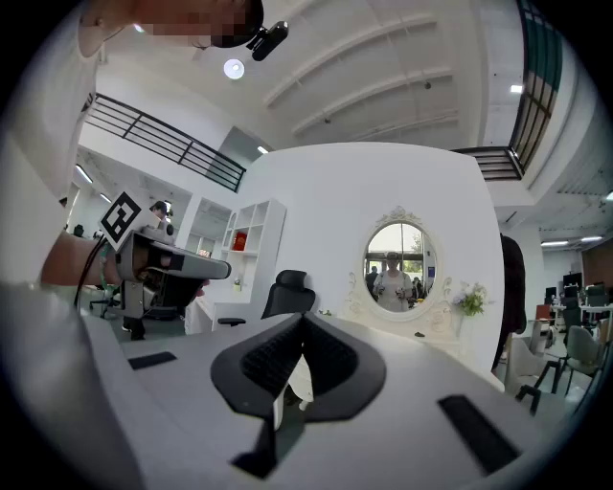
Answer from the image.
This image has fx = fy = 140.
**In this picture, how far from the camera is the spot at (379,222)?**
36.5 inches

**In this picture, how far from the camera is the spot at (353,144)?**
55.2 inches

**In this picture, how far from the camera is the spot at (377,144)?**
46.9 inches

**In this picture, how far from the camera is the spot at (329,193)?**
54.0 inches

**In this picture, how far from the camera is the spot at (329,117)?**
151.9 inches

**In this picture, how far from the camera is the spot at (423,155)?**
34.4 inches

